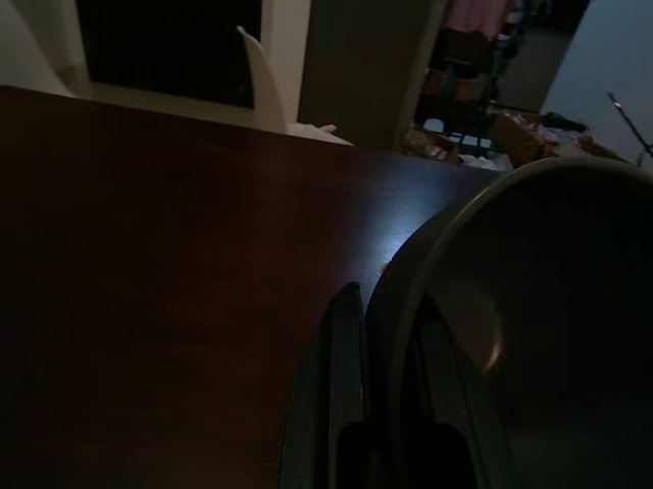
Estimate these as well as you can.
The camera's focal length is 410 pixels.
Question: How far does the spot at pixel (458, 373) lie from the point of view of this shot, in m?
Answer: Roughly 0.075 m from the viewpoint.

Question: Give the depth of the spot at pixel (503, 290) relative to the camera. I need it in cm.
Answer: Estimated at 14.1 cm.

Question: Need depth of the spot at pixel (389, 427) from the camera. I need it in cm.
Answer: It's roughly 7.6 cm from the lens.

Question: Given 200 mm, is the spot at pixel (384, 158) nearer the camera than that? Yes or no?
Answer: No.

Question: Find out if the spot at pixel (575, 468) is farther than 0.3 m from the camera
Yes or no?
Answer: No.

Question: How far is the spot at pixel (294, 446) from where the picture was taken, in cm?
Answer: Depth: 6.5 cm.

